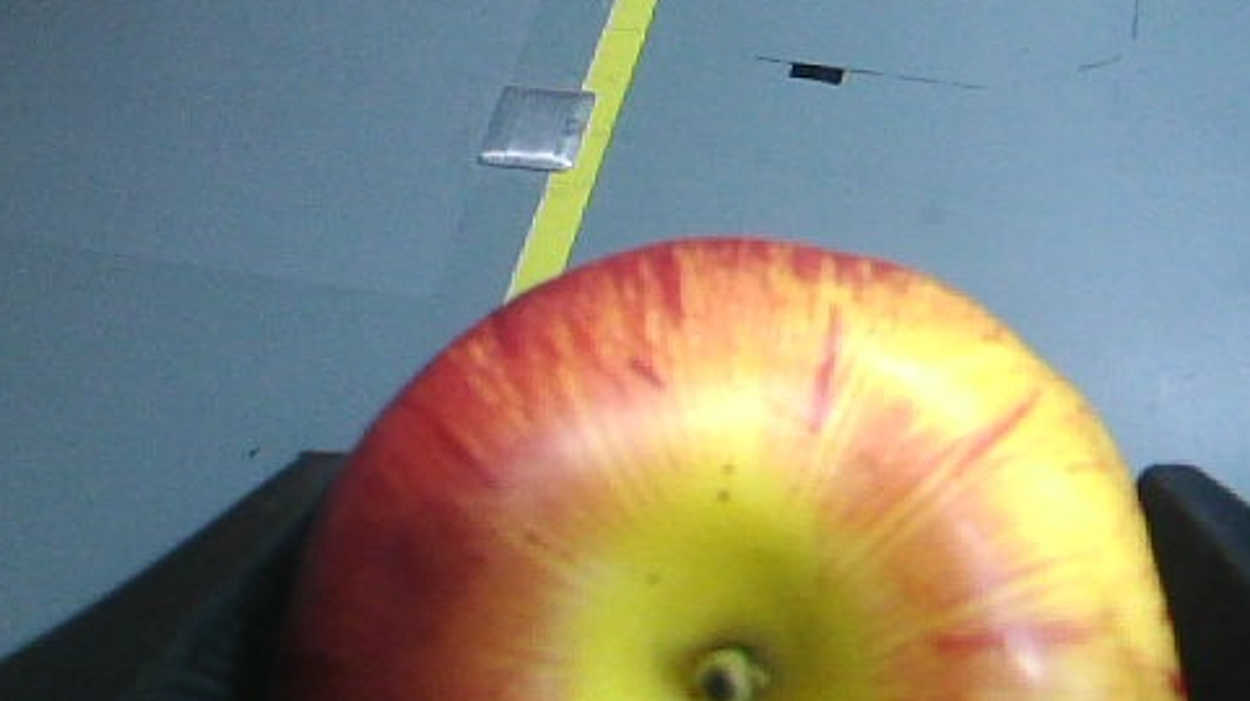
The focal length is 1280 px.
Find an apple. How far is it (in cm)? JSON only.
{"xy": [734, 577], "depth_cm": 9.3}
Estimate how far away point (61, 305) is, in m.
1.458
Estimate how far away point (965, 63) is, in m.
1.457
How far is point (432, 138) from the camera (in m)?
1.511
